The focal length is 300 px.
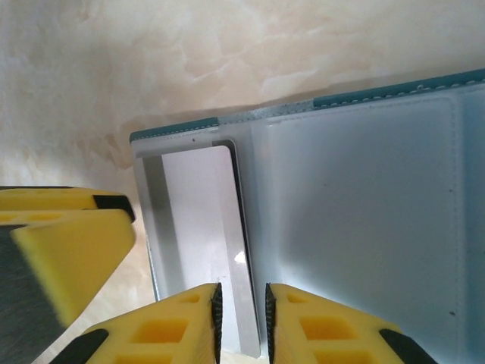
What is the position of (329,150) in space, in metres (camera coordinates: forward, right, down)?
(0.099, 0.029, -0.011)

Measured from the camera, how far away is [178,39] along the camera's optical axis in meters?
0.129

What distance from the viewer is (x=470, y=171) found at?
3.09 inches

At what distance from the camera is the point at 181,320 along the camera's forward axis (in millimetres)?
69

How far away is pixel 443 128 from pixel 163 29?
118 mm

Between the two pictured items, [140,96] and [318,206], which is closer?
[318,206]

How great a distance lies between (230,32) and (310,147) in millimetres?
54

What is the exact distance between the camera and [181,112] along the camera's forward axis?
0.136 meters

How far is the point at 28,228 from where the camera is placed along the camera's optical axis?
8.7 cm

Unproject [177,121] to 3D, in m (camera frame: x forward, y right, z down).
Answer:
(0.139, -0.031, -0.030)

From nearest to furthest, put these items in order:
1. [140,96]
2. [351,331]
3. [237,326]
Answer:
1. [351,331]
2. [237,326]
3. [140,96]

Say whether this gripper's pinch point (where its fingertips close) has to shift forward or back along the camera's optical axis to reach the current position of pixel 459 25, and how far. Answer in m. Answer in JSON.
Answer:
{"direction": "back", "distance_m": 0.018}

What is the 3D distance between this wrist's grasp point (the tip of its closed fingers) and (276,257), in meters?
0.029

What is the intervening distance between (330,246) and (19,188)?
5.92 inches

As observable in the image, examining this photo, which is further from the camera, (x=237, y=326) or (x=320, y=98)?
(x=237, y=326)

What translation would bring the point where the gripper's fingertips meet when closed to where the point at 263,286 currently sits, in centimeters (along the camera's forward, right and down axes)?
(3.1, 0.8, 0.7)

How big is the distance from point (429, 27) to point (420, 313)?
0.273 feet

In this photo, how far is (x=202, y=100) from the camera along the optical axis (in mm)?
128

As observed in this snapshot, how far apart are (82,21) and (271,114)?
13.5cm

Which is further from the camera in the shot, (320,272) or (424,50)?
(320,272)

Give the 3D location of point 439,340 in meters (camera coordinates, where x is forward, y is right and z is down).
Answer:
(0.090, 0.060, 0.047)

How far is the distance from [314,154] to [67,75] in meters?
0.171

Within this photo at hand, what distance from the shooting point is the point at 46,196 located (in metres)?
0.133

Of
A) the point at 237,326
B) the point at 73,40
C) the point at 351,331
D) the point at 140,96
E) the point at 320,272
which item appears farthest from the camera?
the point at 73,40

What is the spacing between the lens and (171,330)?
0.071m

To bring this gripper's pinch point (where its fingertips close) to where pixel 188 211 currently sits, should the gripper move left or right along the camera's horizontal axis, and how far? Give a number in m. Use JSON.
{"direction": "left", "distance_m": 0.025}

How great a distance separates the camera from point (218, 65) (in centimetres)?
12.0
